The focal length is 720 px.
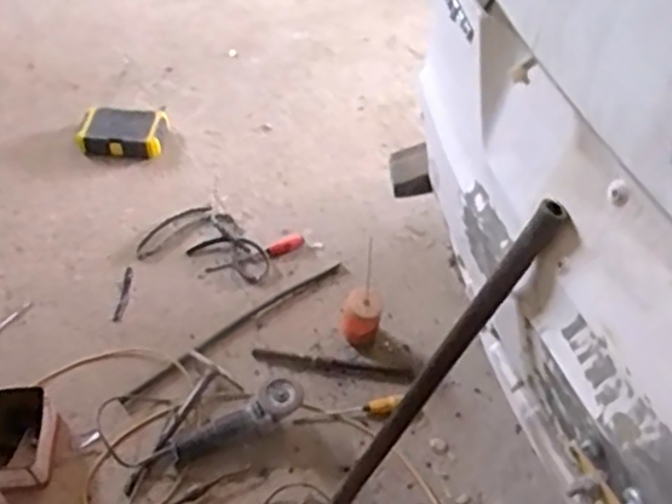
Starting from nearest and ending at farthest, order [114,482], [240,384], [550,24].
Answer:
[550,24], [114,482], [240,384]

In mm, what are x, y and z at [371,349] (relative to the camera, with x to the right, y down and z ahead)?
(80, 226, 1680)

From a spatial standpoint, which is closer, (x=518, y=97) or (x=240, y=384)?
(x=518, y=97)

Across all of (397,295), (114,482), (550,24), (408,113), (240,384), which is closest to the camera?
(550,24)

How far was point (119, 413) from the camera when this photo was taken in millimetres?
1543

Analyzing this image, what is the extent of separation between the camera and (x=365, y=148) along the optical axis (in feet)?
7.453

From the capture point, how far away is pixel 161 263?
72.35 inches

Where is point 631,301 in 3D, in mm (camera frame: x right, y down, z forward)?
(316, 52, 783)

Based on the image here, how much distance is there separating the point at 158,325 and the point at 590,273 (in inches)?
45.21

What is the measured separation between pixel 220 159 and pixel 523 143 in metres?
1.330

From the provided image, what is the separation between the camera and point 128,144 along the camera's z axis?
6.876 feet

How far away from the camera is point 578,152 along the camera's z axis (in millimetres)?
841

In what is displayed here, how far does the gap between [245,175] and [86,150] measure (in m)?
0.476

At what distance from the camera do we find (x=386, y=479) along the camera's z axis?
4.852ft

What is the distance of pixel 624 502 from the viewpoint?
2.669 ft

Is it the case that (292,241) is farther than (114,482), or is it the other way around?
(292,241)

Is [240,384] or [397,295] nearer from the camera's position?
[240,384]

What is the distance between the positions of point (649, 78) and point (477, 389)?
1136 mm

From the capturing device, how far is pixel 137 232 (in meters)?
1.894

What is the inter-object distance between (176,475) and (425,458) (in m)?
0.516

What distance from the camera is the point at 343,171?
87.94 inches

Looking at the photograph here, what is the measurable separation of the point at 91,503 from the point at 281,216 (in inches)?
33.14

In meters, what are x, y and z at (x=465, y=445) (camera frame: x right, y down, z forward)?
(0.278, 0.415, 1.571)
